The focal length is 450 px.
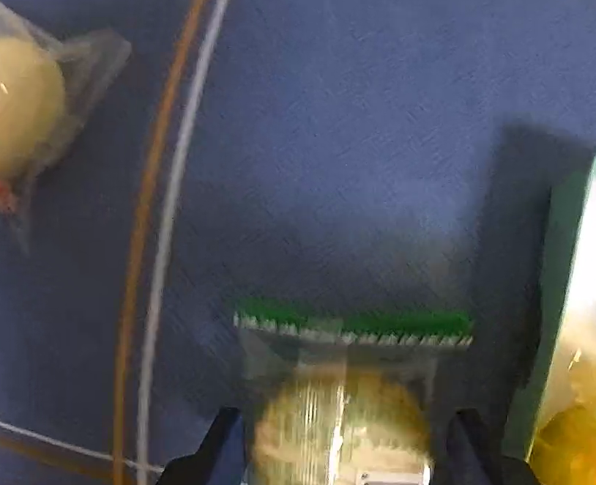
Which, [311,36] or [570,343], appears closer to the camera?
[570,343]

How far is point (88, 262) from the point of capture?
146 mm

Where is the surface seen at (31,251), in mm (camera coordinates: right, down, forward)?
(-101, 0, 149)

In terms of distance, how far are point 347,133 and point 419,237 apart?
0.134ft

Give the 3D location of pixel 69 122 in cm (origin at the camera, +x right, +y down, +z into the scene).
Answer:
(-8.4, -4.5, 14.6)

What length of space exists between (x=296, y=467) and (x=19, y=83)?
147 mm

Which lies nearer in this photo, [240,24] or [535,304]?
[535,304]

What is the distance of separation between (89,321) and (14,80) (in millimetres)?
88

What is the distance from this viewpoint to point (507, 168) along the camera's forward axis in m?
0.14

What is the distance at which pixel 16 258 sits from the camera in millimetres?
150

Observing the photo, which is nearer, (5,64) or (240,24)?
(5,64)

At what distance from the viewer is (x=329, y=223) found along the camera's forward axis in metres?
0.14

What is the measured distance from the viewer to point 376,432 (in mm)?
97

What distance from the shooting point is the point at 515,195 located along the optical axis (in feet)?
0.44

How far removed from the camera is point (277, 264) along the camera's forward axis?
0.14m

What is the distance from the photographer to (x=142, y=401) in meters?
0.14

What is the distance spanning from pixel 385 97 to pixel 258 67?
0.148ft

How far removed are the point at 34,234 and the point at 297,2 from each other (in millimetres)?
130

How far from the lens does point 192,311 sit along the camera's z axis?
0.455 feet

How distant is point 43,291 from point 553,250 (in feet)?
0.57

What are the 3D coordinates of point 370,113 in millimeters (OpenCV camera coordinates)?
(23, -43, 144)
